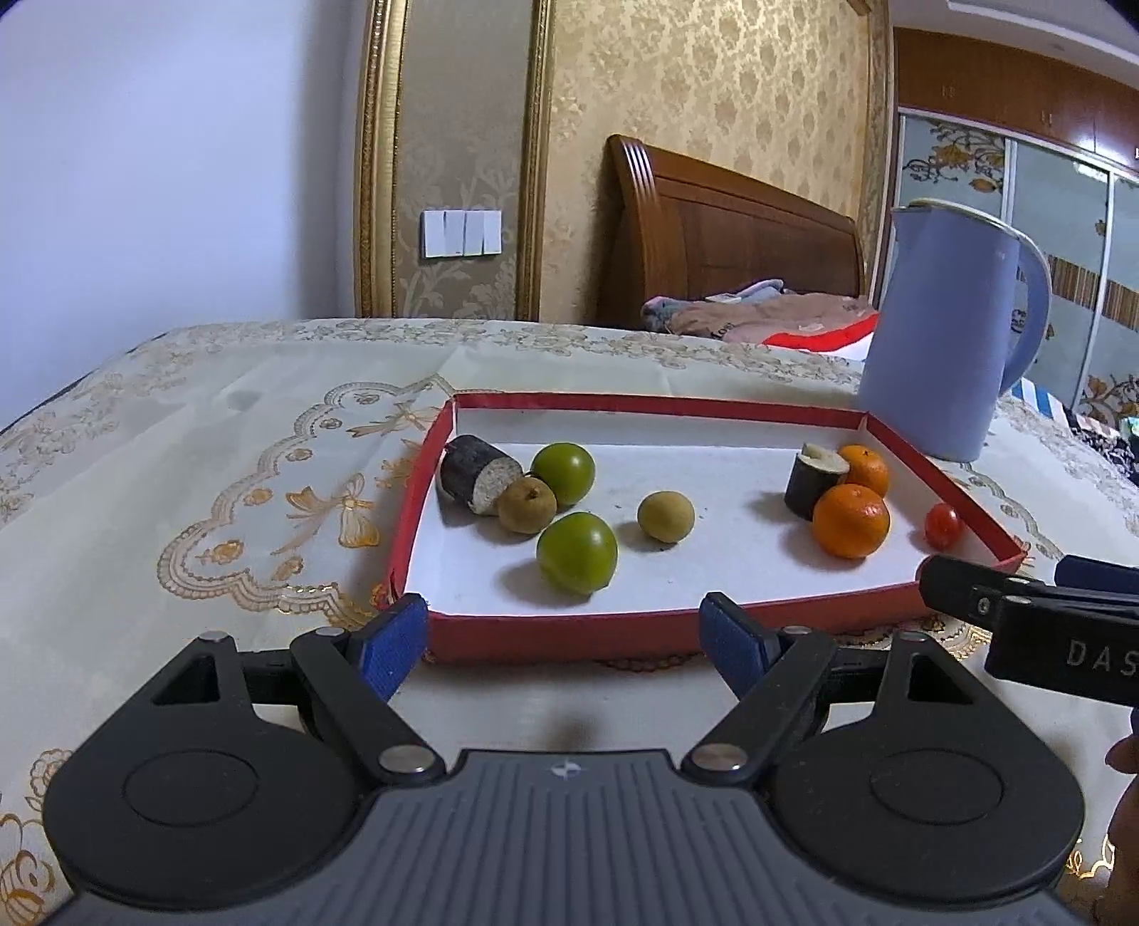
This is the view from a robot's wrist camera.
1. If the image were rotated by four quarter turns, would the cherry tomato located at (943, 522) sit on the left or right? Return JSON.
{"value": "right"}
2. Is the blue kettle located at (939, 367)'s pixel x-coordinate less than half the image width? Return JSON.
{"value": "no"}
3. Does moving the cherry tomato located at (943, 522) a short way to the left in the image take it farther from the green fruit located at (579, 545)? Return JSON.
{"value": "no"}
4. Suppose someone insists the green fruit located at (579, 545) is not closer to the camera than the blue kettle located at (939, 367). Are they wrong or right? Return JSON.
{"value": "wrong"}
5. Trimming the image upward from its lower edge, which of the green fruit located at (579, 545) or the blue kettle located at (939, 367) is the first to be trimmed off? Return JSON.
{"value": "the green fruit"}
